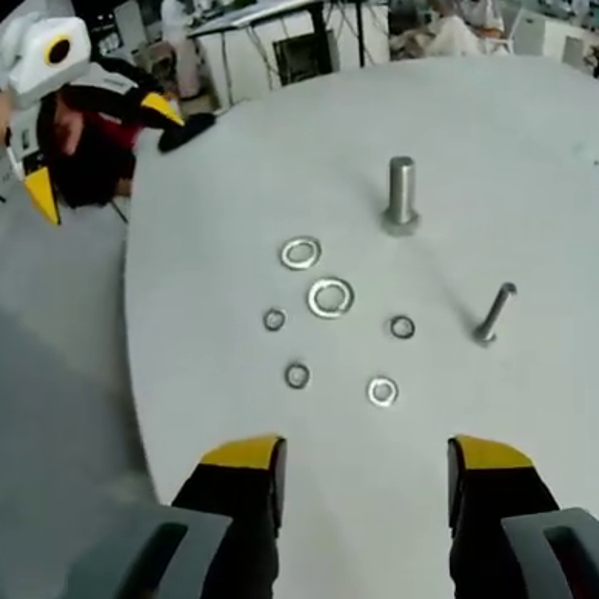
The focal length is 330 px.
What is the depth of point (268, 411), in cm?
19.7
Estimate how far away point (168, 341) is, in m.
0.234
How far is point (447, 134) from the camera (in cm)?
36.7
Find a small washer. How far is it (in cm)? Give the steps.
Position in the image: (293, 259)
Endpoints: (281, 254), (321, 254)
Size in the image = 321 − 281 = 40 px
Physical size ≈ 3.5 cm
Depth = focal length × physical size / size in the image = 330 × 3.5 / 40 = 28.9 cm
